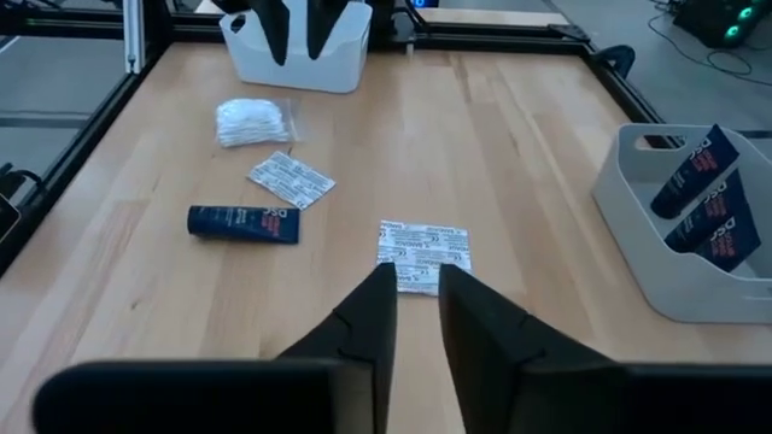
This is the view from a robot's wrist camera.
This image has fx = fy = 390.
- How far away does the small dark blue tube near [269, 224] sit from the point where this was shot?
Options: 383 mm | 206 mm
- 383 mm
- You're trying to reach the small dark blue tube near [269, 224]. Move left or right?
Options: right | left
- left
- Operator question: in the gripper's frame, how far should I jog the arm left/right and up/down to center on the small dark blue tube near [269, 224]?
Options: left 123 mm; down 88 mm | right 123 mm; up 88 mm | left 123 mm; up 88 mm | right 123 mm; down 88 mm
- left 123 mm; down 88 mm
